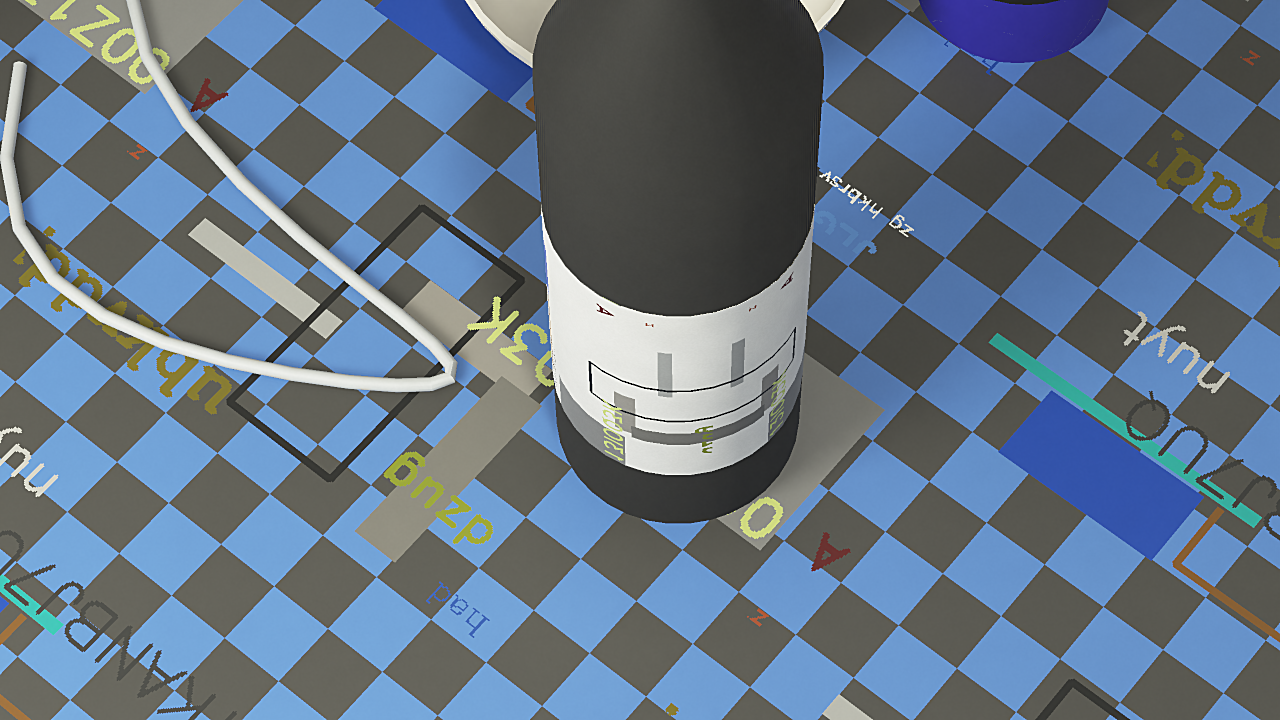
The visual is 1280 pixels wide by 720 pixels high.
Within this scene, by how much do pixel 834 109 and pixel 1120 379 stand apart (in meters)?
0.154

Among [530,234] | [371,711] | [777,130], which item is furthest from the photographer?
[530,234]

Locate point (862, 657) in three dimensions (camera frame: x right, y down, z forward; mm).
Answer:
(78, 104, 1169)

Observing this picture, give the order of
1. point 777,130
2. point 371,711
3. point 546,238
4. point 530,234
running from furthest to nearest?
point 530,234, point 371,711, point 546,238, point 777,130

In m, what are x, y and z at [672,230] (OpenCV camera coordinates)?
(0.010, -0.039, 1.009)

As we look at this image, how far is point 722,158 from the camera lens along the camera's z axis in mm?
984

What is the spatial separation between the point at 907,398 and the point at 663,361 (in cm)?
16.0

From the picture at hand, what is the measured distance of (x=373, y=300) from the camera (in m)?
1.233

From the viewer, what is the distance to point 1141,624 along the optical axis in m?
1.174

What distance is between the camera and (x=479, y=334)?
1230 mm

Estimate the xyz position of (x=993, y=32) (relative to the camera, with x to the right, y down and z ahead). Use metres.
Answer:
(0.134, -0.124, 1.267)

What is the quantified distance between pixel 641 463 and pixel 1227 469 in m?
0.216

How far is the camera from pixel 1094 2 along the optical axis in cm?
126.7

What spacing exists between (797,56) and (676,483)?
0.723ft

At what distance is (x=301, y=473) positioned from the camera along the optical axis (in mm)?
1205

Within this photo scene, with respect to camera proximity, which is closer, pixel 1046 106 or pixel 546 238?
pixel 546 238

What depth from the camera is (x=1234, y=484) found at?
47.21 inches

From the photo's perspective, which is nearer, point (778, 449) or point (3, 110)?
point (778, 449)

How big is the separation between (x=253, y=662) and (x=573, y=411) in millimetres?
143

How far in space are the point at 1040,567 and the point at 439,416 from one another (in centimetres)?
22.3

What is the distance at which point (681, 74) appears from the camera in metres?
0.966

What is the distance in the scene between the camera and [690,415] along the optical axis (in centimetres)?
111.8

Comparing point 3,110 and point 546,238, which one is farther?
point 3,110
